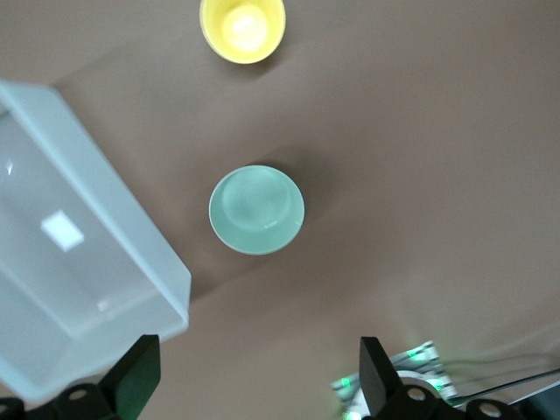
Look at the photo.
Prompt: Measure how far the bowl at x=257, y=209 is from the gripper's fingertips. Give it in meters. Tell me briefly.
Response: Measured at the fingertips, my distance to the bowl at x=257, y=209 is 0.305 meters.

